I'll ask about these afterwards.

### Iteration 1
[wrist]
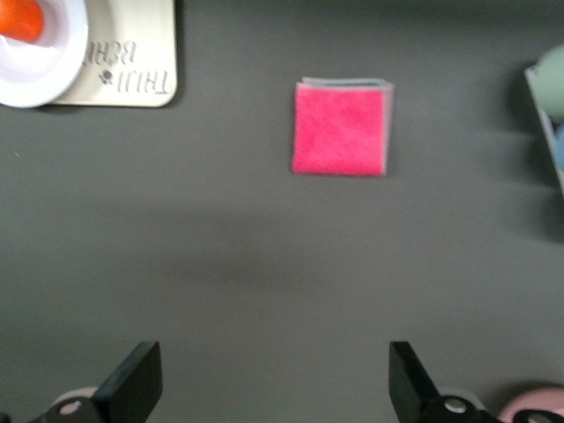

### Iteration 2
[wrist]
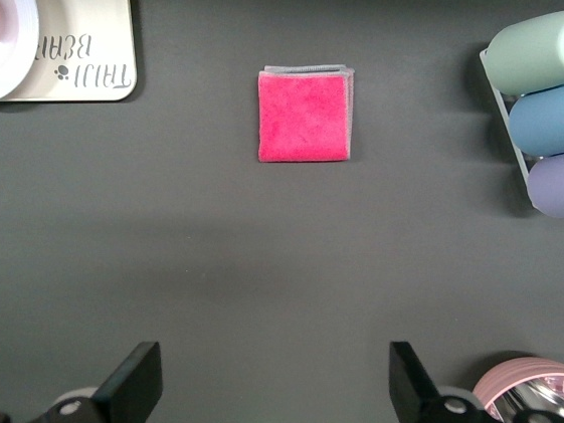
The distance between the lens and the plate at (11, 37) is 21.0 inches.
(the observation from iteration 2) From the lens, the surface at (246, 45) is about 20.0 inches away.
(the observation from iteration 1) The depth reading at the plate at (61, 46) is 21.8 inches.
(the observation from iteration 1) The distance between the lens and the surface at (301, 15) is 19.5 inches.
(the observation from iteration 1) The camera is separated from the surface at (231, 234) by 22.5 inches.
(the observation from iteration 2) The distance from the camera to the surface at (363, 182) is 20.9 inches.
